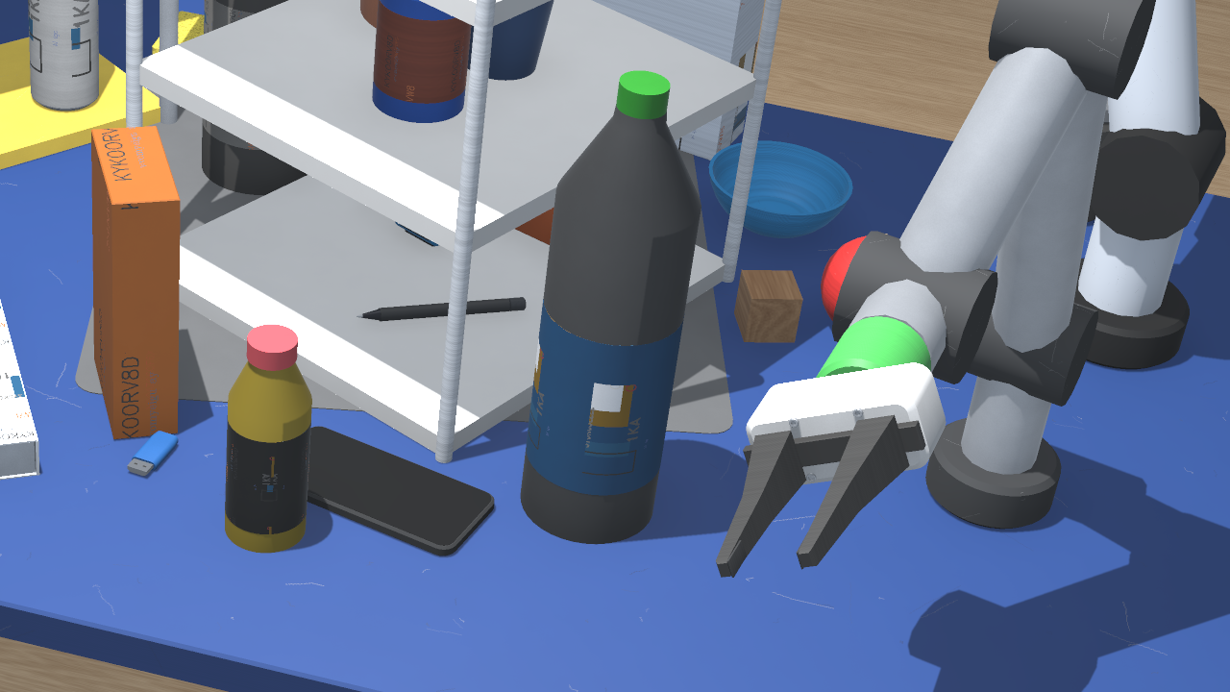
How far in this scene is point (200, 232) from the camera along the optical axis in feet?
5.601

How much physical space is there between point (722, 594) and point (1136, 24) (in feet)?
1.469

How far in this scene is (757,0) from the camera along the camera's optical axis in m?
1.876

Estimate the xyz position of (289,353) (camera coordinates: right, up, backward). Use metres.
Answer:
(-0.193, -0.004, -1.375)

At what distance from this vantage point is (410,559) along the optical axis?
1452 millimetres

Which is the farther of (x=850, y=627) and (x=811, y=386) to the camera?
(x=850, y=627)

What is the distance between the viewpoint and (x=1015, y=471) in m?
1.541

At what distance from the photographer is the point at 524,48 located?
160.7cm

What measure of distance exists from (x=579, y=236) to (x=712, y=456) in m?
0.268

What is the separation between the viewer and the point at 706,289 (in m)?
1.748

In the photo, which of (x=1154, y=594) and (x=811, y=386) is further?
(x=1154, y=594)

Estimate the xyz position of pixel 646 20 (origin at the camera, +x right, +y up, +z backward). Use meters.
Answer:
(0.025, 0.264, -1.877)

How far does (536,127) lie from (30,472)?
0.404m

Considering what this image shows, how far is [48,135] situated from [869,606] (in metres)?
0.761

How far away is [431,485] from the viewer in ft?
4.931

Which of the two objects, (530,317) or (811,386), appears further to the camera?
(530,317)

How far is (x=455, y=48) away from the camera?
1535 millimetres
